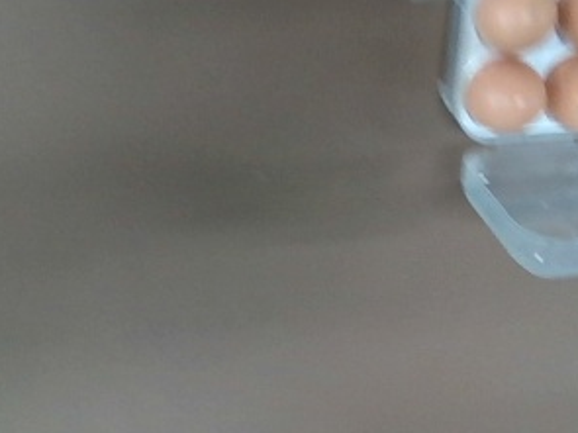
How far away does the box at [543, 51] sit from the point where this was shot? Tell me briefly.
The box at [543, 51] is at a depth of 16.2 inches.
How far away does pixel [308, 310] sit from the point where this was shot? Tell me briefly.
Pixel [308, 310] is at a depth of 20.2 inches.
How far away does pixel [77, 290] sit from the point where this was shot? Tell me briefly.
Pixel [77, 290] is at a depth of 18.4 inches.
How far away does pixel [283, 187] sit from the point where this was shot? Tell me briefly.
Pixel [283, 187] is at a depth of 18.1 inches.
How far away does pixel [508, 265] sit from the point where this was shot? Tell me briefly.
Pixel [508, 265] is at a depth of 20.7 inches.
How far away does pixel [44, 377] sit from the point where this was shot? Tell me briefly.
Pixel [44, 377] is at a depth of 19.5 inches.
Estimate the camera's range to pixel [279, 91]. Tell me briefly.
The camera sees pixel [279, 91] at a depth of 16.9 inches.
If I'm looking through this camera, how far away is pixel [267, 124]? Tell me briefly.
Measured from the camera, pixel [267, 124] is 17.3 inches away.
